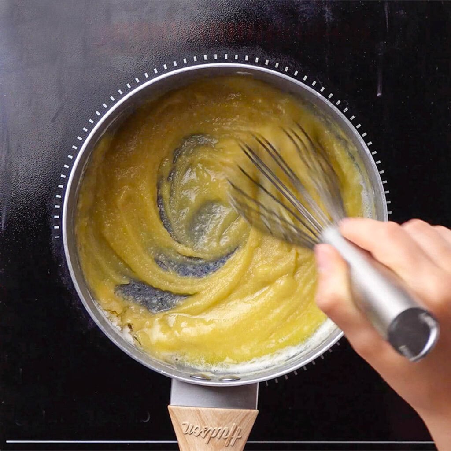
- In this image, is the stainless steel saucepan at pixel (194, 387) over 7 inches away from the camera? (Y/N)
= Y
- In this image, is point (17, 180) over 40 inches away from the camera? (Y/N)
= N
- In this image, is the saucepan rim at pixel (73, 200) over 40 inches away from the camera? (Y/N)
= N
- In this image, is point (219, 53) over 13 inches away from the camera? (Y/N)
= Y
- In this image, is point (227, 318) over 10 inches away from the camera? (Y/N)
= Y
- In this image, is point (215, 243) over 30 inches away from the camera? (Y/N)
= N
